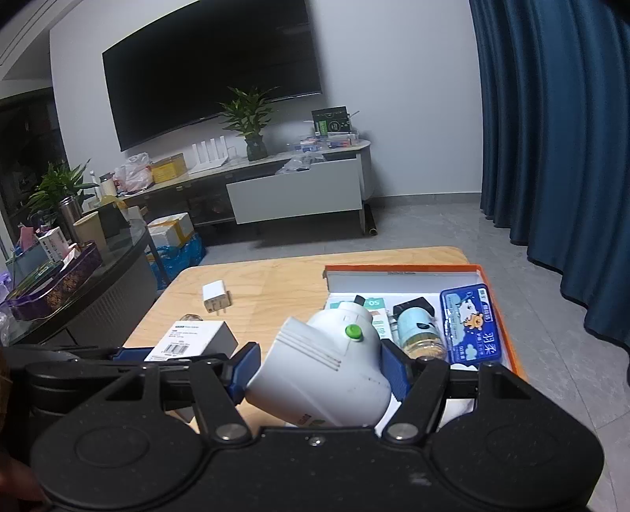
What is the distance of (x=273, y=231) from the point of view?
162.8 cm

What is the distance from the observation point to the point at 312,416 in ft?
0.33

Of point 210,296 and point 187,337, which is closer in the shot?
point 187,337

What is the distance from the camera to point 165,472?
4.0 cm

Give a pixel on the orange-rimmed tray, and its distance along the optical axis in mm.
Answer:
(401, 270), 395 mm

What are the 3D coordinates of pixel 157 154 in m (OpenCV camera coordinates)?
(-1.034, -0.790, 1.585)

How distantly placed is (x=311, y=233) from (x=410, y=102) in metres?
0.91

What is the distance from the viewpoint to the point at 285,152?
1401mm

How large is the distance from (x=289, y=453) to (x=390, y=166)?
1.71m

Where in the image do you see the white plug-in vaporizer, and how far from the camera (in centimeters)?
[327, 370], 10.3 centimeters

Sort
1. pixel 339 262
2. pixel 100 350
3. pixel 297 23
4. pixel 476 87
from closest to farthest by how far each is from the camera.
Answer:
pixel 100 350, pixel 339 262, pixel 297 23, pixel 476 87

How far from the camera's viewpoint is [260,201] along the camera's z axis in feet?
4.15

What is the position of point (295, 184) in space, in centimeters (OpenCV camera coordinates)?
(-9.0, -39.4, 121.1)

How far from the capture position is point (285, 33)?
111.7 cm

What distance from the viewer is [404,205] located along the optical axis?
1.67 meters

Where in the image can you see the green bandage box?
(378, 315)

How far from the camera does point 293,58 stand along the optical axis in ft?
3.94

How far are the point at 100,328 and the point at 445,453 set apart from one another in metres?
0.77

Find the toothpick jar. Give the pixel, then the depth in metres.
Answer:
[417,333], 0.285 metres

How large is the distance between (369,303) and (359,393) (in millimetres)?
263

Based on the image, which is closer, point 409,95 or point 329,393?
point 329,393

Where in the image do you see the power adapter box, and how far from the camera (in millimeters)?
[192,341], 190 millimeters

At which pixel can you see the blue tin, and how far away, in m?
[470, 325], 0.271 m
